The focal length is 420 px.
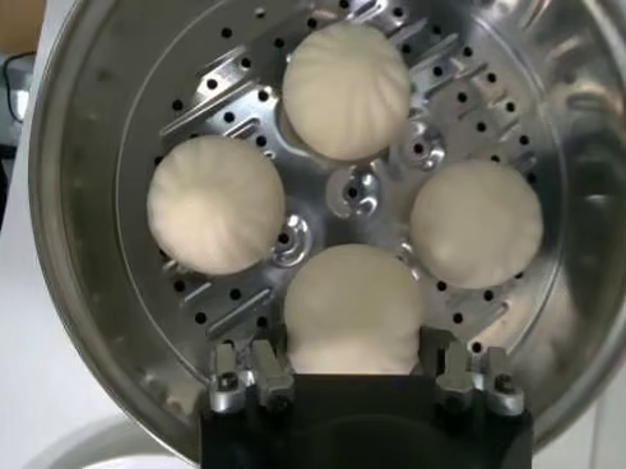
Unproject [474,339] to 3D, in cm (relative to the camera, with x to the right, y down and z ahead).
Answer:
(10.3, 6.7, 26.3)

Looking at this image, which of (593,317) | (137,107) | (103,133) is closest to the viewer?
(593,317)

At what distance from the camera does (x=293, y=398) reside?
0.15 m

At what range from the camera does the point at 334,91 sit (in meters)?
0.23

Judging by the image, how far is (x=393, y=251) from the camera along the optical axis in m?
0.27

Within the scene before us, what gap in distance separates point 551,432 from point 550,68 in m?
0.20

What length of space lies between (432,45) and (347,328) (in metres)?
0.19

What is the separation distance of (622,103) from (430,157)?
0.10 meters

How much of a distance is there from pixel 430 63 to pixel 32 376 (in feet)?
1.40

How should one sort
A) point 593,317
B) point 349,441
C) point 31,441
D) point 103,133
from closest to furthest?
1. point 349,441
2. point 593,317
3. point 103,133
4. point 31,441

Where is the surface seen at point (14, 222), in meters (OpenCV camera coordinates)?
(-0.274, -0.011, 0.399)

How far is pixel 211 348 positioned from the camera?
0.26m

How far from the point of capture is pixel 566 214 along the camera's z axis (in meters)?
0.26

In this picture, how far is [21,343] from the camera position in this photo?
393 mm

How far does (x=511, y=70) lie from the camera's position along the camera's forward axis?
269mm

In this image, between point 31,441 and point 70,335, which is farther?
point 31,441

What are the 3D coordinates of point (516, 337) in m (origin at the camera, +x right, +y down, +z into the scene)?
(0.129, 0.065, 0.261)

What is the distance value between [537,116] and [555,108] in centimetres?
1.3

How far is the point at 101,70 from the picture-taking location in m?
0.21

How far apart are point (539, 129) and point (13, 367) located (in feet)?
1.56

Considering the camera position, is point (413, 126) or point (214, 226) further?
point (413, 126)

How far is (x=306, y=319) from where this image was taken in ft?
0.76

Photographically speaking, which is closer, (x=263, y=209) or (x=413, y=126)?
(x=263, y=209)
